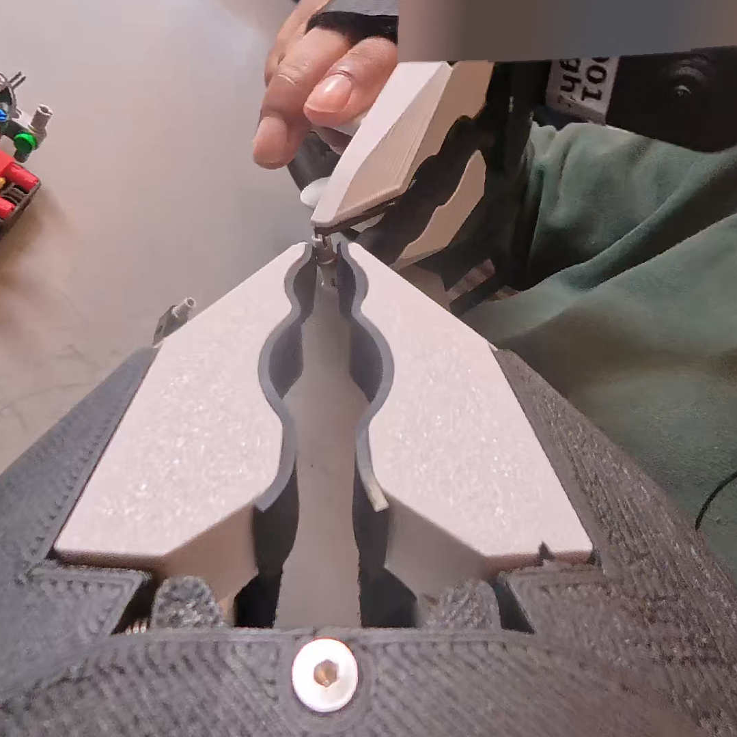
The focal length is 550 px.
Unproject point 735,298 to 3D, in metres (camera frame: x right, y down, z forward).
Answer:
(0.187, -0.040, 0.295)

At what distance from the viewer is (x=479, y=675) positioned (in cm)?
5.5

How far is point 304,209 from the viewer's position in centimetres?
33.3

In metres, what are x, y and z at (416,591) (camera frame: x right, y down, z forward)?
(0.006, 0.029, 0.078)

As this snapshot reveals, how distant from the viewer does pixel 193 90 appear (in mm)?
307

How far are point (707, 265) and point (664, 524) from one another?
0.958 ft

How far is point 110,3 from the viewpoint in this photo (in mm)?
285

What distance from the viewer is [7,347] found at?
0.15 metres

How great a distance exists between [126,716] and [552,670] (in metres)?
0.04

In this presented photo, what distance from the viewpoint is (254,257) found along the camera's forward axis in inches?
10.49

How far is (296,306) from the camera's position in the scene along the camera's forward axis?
106 mm

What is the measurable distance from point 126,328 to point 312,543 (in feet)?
0.33

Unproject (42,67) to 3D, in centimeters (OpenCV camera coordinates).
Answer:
(-14.4, -13.4, 21.7)

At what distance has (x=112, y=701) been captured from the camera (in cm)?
5.1

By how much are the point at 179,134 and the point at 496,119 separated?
0.17 metres

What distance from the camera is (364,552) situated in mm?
217

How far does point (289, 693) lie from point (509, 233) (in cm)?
41.9
